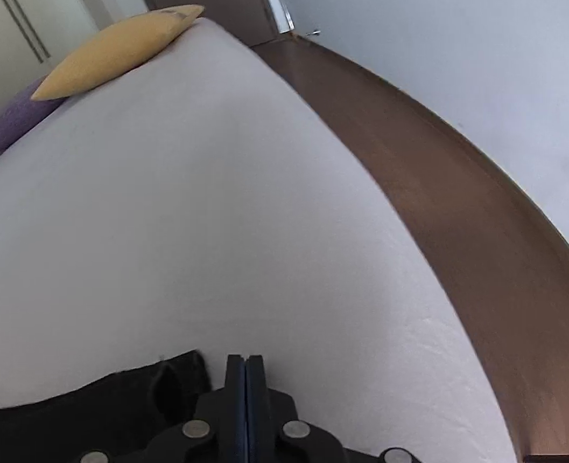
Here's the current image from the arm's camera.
Please tell me the depth of pixel (444, 457) as seen from the camera.
98 millimeters.
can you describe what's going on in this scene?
it looks like a view across a big white surface, probably a bed, with a yellow pillow and a purple one near the far end. a strip of brown floor runs between it and a pale wall on the right. something black and the dark gripper show at the bottom.
Please estimate how far the purple pillow @ (19, 126) lies from the yellow pillow @ (124, 50).
393 millimeters.
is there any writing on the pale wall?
no, the wall looks plain.
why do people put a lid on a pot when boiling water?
it keeps the heat in so the water boils faster.
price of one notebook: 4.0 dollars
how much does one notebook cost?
one notebook costs 4.0 dollars.
camera to the yellow pillow @ (124, 50) distance pls
605 millimeters.
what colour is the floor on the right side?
the floor there is brown.
What's the distance from my viewpoint to the purple pillow @ (19, 126)?
664 millimeters.
